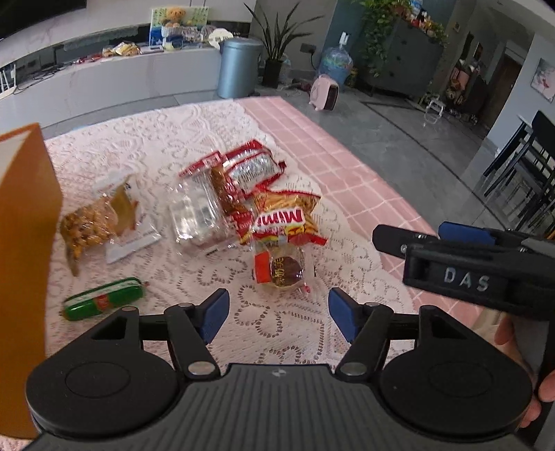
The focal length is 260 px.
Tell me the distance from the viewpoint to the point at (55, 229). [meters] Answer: 0.221 m
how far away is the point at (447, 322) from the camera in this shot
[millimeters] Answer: 76 mm
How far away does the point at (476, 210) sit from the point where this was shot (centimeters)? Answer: 133.0 cm
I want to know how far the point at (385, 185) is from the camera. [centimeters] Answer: 41.4 cm
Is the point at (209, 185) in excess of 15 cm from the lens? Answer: Yes
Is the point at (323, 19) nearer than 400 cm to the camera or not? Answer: Yes
